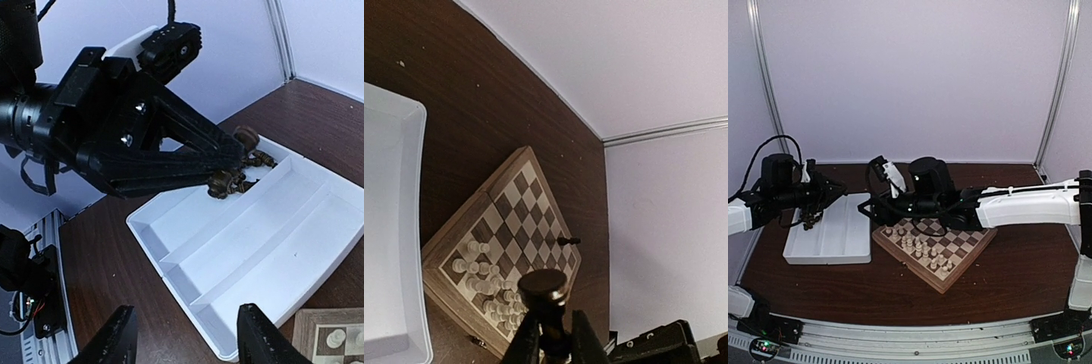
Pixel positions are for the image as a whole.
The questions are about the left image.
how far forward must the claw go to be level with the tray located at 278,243 19.6 cm.
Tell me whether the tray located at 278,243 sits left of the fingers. No.
